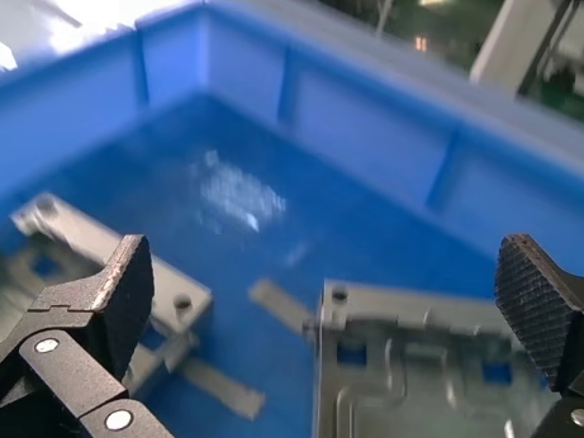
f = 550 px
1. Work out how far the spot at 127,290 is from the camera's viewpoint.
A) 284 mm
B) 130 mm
B
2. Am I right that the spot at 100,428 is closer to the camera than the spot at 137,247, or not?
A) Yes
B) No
A
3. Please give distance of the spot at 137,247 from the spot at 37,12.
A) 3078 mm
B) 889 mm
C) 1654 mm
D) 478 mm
D
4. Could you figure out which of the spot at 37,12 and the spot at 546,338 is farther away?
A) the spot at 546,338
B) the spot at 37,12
B
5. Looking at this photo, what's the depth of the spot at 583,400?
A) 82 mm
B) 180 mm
A
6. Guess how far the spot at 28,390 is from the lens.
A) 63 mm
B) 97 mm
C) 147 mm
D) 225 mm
B
